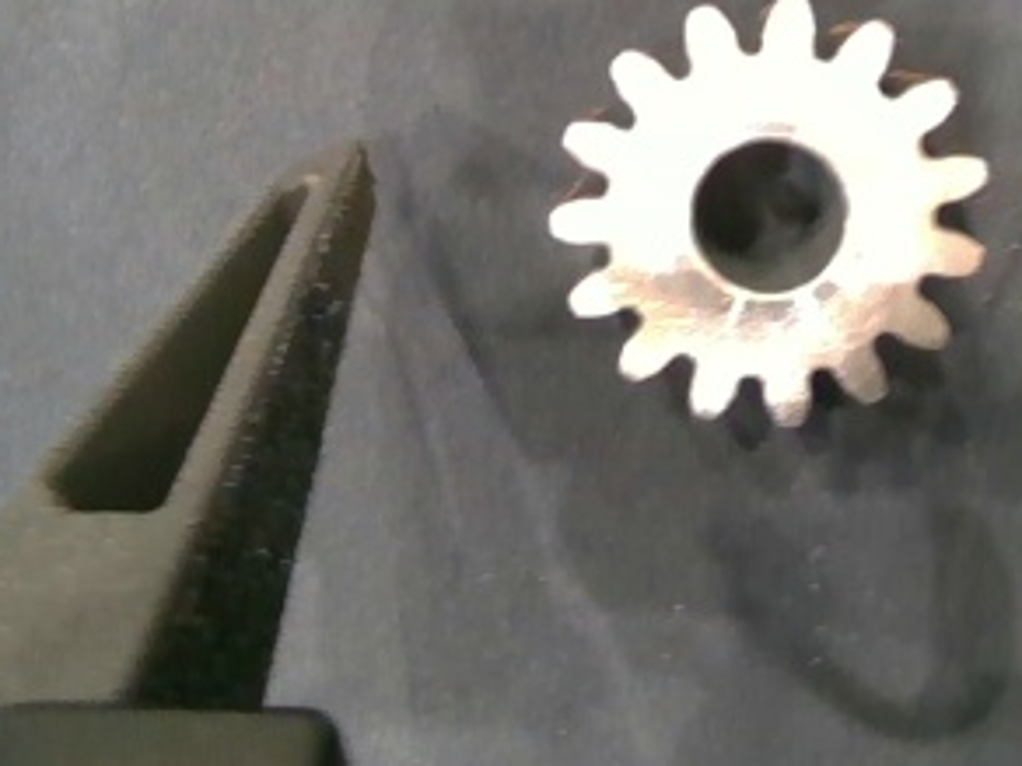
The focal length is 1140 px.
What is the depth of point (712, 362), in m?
0.119
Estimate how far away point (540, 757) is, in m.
0.148
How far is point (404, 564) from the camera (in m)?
0.145
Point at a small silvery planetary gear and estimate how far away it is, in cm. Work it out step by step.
Pixel: (768, 232)
Edges: (759, 388), (776, 4)
Apparent size = √((776 - 759)² + (388 - 4)²) = 384 px
Real size ≈ 4.0 cm
Distance = focal length · real size / apparent size = 1140 · 4.0 / 384 = 11.9 cm
